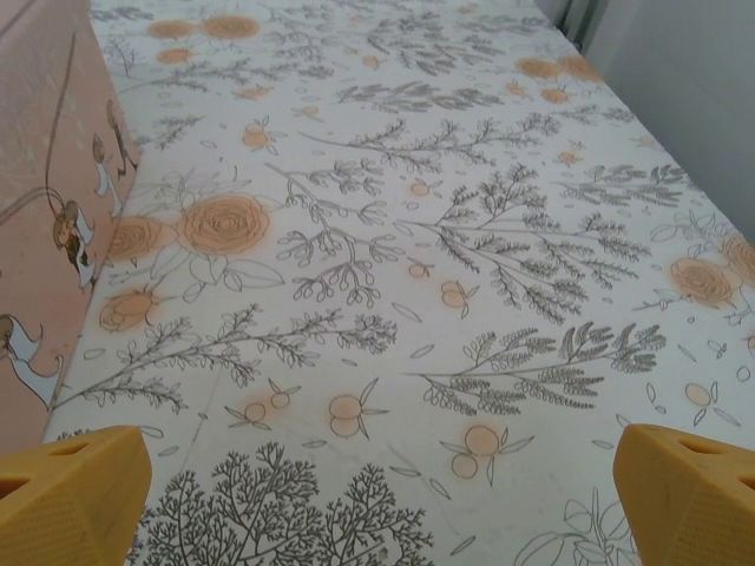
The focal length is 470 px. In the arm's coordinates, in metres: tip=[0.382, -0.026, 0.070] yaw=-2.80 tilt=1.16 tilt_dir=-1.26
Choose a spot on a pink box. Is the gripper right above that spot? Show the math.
Pink box: pixel (66, 147)
Going straight down, the gripper lands at: (366, 523)
Error right in the picture ≈ -0.106 m
Error up in the picture ≈ 0.100 m
Picture right, in the arm's axes = (cos(yaw), sin(yaw)) = (cos(-2.80), sin(-2.80)) = (-0.942, -0.335)
Picture up, in the arm's axes = (-sin(yaw), cos(yaw)) = (0.335, -0.942)
Move = error right · picture right + error up · picture up = -0.106 · (-0.942, -0.335) + 0.100 · (0.335, -0.942) = (0.133, -0.059) m
New position = tip + move = (0.382, -0.026) + (0.133, -0.059) = (0.515, -0.085) m
Distance to move = √(0.133² + (-0.059)²) = 0.145 m
Lined up (within 0.02 m)? 0.145 ≥ 0.02, so no
